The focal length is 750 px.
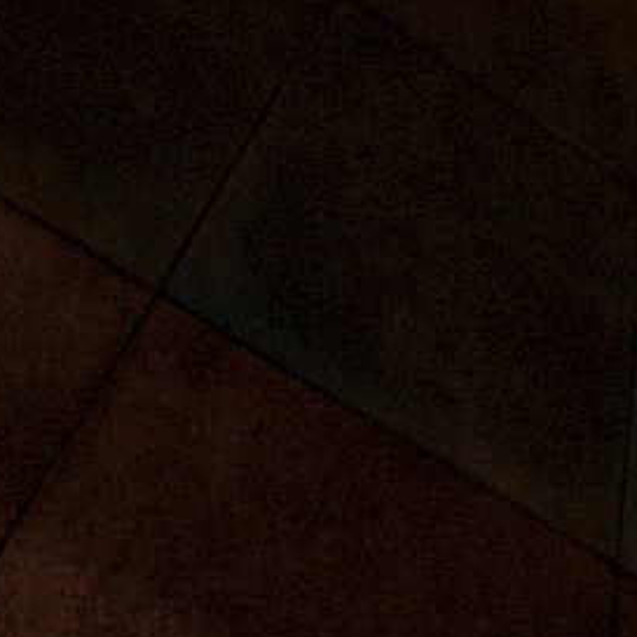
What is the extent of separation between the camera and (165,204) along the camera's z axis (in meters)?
2.05

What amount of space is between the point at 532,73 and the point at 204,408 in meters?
2.12

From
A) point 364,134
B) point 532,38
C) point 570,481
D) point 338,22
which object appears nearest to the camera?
point 570,481

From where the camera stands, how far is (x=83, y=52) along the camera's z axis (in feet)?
6.93

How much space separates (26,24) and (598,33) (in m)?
2.66

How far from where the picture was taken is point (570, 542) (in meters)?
2.25

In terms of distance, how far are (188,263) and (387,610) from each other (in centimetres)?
99

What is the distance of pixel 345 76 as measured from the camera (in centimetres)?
257

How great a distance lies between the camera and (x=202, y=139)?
7.18ft

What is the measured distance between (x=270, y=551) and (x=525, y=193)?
163 cm

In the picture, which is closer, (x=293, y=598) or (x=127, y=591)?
(x=127, y=591)

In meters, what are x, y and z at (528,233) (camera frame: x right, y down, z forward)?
(0.75, -0.32, 2.68)

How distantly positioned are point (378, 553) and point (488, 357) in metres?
0.73

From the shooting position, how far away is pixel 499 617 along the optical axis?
205 cm

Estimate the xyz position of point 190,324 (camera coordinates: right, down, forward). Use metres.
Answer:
(-0.33, 0.00, 1.95)

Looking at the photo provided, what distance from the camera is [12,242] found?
1.82 metres

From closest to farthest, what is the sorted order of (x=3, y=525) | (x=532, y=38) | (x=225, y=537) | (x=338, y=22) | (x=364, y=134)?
(x=3, y=525)
(x=225, y=537)
(x=364, y=134)
(x=338, y=22)
(x=532, y=38)

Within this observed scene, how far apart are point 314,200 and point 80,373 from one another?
0.90m

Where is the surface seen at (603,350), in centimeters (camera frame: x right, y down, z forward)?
(97, 9, 262)

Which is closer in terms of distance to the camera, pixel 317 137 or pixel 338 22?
pixel 317 137

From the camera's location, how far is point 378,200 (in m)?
2.42

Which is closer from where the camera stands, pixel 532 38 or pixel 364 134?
pixel 364 134

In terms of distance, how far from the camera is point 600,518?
7.64ft
